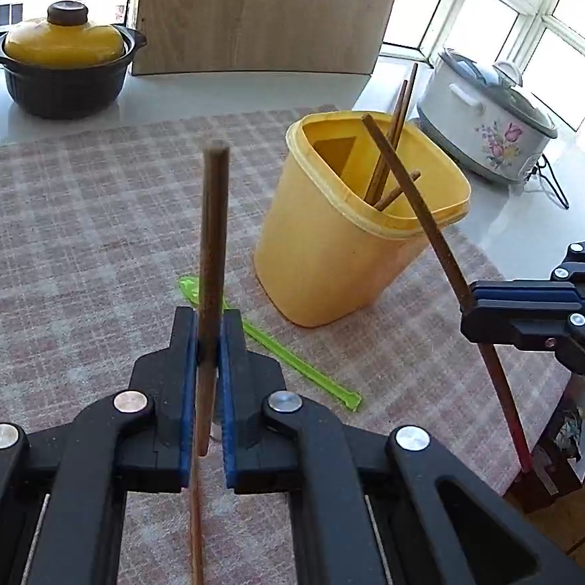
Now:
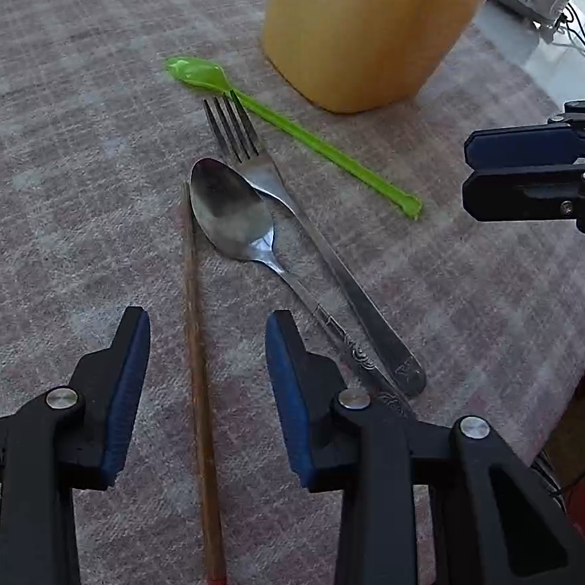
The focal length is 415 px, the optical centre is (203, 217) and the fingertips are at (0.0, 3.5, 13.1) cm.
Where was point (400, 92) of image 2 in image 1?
[359, 304]
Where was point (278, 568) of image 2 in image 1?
out of view
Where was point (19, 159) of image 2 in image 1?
[70, 357]
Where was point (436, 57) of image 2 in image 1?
[389, 278]
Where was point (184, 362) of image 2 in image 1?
[185, 506]
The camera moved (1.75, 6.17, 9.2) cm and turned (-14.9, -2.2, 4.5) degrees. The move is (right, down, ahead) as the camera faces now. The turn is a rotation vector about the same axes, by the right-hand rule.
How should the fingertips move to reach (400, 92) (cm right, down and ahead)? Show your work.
Match in image 1: (359, 304)
Lens distortion: too large to triangulate
Estimated depth: about 24.9 cm
Right of the camera: about 13.4 cm
Down from the camera: about -8.4 cm
Offset = (right, down, depth) - fingertips = (13.4, -8.4, 24.9) - (0.0, 3.5, 13.1) = (13.4, -11.9, 11.8) cm
Between the fingers? no
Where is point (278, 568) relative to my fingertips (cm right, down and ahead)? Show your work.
Match in image 1: out of view, so can't triangulate
Estimated depth: about 11.7 cm
Right of the camera: about 2.9 cm
Down from the camera: about 13.9 cm
Offset = (right, down, depth) - fingertips = (2.9, 13.9, 11.7) - (0.0, 3.5, 13.1) = (2.9, 10.4, -1.4) cm
Between the fingers? no
